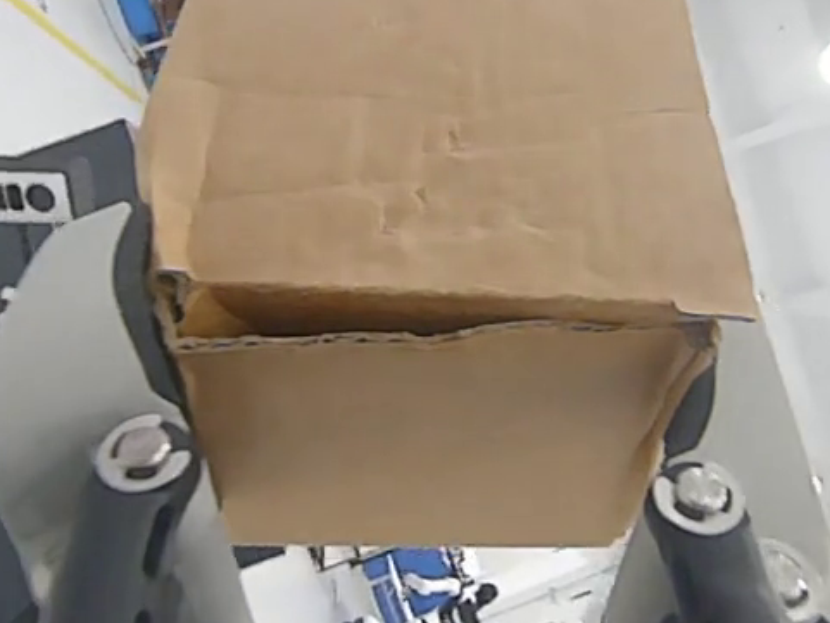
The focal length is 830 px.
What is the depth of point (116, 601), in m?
0.075
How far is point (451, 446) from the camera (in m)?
0.118
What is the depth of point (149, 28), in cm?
725.1
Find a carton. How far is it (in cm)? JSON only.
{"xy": [432, 144], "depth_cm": 10.6}
